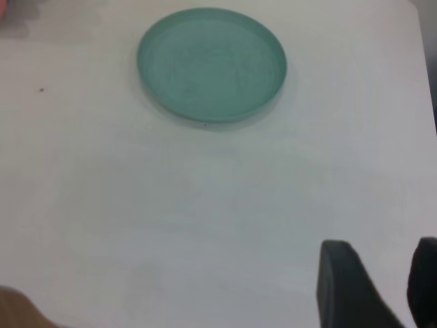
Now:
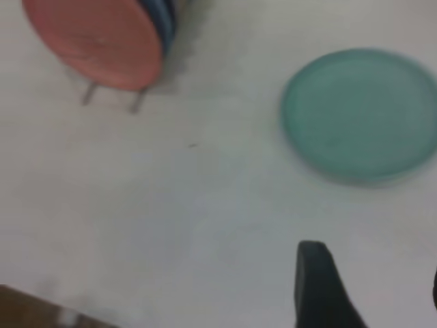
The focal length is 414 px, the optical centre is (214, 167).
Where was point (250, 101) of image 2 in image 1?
[108, 50]
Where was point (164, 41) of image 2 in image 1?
out of view
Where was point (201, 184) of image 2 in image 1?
[54, 127]
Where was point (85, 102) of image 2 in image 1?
out of view
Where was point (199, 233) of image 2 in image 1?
[51, 173]
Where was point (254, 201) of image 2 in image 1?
[111, 143]
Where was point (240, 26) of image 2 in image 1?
out of view
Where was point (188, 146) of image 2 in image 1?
[40, 90]
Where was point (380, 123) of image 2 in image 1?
[228, 75]
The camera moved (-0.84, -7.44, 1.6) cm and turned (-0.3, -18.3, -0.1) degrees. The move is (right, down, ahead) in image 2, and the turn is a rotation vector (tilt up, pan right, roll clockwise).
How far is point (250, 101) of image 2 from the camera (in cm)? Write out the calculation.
Match in image 1: (108, 50)
Lens distortion: small
Corrected for the turn = (108, 50) rotated by (0.3, 18.3, 0.1) degrees = (243, 51)
Parallax in y = 51 - 101 = -50 px
Pixels from centre = 51 - 167 = -116 px
Depth = (focal length * move down - pixels from centre * move ahead) / parallax = (414 * (-7.44) - (-116) * 1.6) / (-50) = (-3080.16 - (-185.6)) / (-50) = -2894.56 / (-50) = 57.9 cm
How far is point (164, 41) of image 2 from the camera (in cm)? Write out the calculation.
Match in image 1: out of view, so can't triangulate
Depth by eye ~ 53.8 cm
